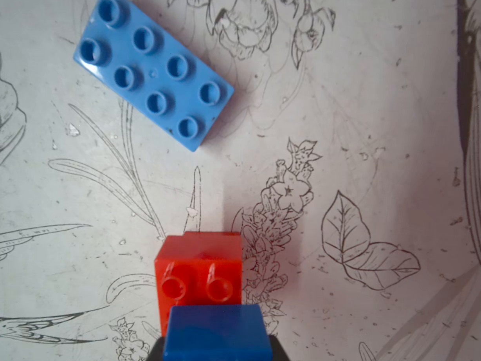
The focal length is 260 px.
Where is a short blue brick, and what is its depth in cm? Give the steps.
Pixel: (127, 51)
Edge pixels: (126, 99), (173, 38)
Size in pixels = √((173 - 126)² + (99 - 38)²) = 77 px
Real size ≈ 3.1 cm
Distance from the camera = focal length · real size / size in pixels = 260 · 3.1 / 77 = 10.5 cm
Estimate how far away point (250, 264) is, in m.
0.157
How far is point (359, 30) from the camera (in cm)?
11.8
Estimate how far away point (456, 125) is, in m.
0.127
